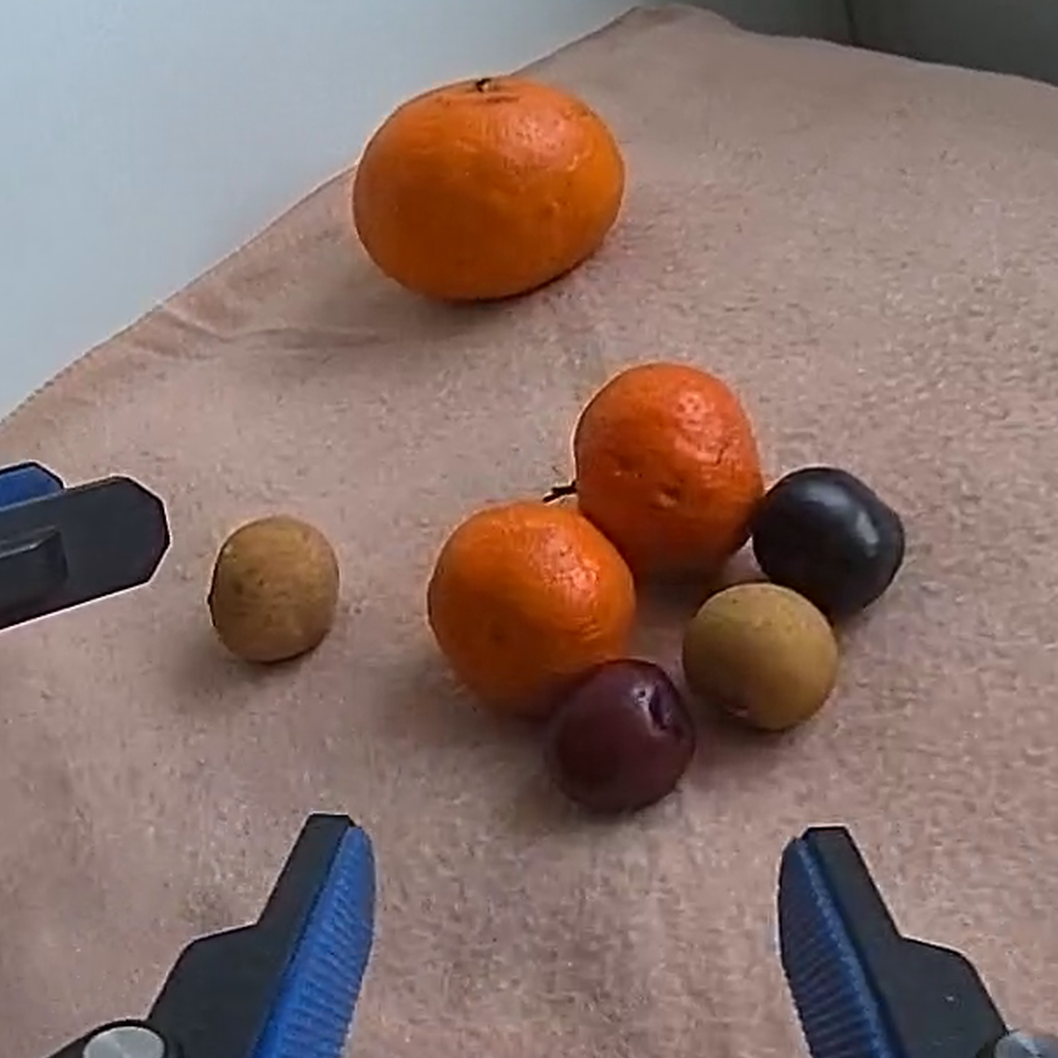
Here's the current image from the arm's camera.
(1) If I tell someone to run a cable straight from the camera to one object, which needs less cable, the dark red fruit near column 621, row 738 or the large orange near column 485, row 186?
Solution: The dark red fruit.
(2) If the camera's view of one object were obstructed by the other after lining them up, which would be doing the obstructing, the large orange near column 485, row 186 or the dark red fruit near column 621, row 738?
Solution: The dark red fruit.
